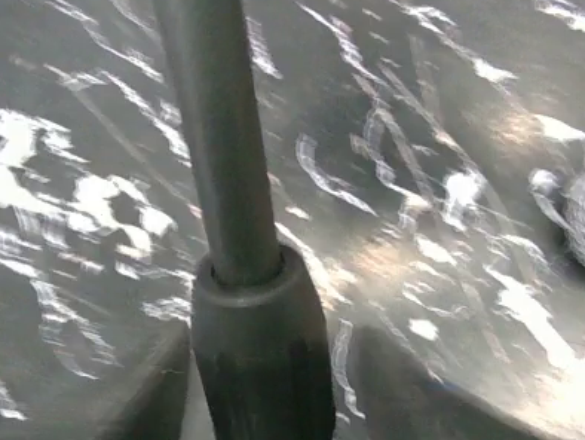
What's the camera's distance to the pole at (205, 85)?
Answer: approx. 8.0 centimetres
The spot at (561, 428) is how far from the camera?
Answer: approx. 20.7 centimetres
Say the depth of the spot at (328, 78).
Answer: approx. 24.2 centimetres
Is the spot at (259, 317) or the spot at (524, 130) the nearer one?
Answer: the spot at (259, 317)
Compare the spot at (36, 318) with the spot at (318, 413): which one is closer to the camera?
Answer: the spot at (318, 413)
Estimate depth: the spot at (161, 207).
Answer: approx. 24.5 centimetres
